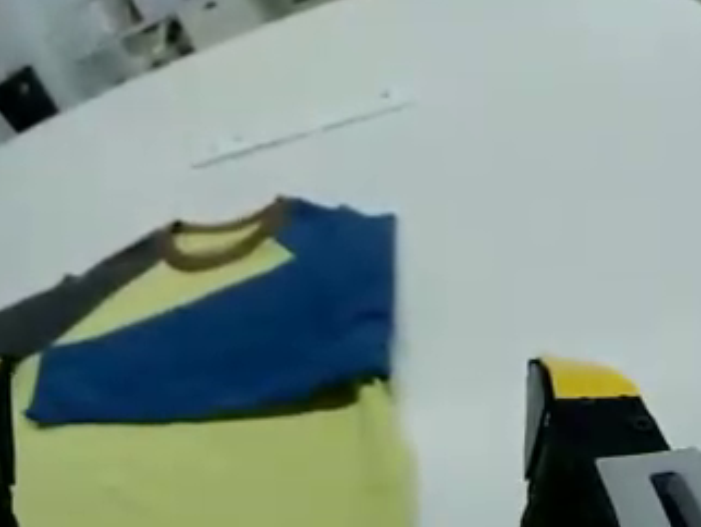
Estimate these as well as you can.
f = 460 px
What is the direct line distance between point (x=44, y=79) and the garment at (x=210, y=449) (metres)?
3.012 m
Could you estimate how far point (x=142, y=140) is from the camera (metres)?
0.692 m
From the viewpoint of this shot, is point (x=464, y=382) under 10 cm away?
nope
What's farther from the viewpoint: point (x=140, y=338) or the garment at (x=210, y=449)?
point (x=140, y=338)
